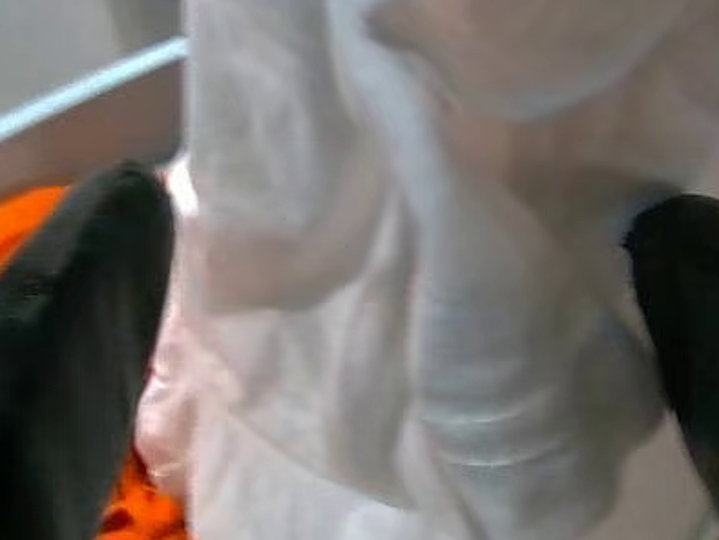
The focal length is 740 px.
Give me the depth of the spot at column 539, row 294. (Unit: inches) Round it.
I'd estimate 3 in.
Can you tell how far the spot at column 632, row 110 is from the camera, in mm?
That's 81 mm.
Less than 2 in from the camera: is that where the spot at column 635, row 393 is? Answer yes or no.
no
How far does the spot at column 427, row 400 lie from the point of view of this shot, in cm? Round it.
Somewhere near 9 cm.
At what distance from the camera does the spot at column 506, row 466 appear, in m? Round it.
Close to 0.09 m.
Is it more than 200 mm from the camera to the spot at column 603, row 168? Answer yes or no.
no
